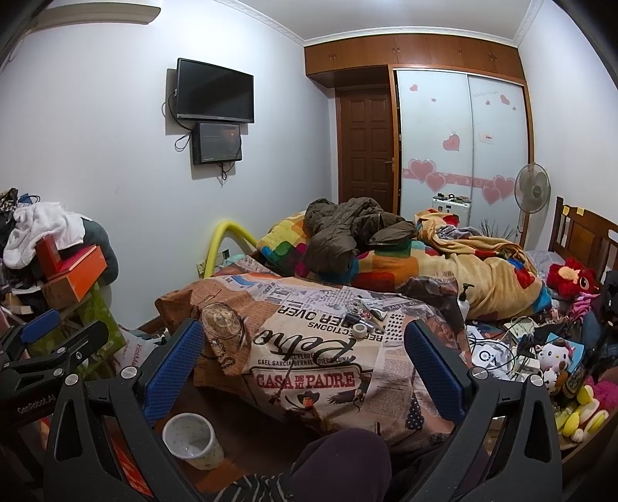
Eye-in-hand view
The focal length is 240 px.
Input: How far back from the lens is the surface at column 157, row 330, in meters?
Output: 1.284 meters
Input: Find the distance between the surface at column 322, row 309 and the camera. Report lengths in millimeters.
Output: 717 millimeters
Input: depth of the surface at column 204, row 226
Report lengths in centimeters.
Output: 156.9 centimeters
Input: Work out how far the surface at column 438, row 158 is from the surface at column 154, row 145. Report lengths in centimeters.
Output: 240.5 centimeters
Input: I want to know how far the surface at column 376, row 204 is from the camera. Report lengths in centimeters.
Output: 106.7 centimeters
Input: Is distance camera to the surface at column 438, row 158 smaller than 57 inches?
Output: No
